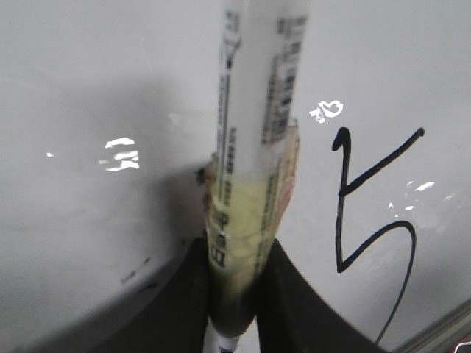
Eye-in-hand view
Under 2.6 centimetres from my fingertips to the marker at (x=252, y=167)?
no
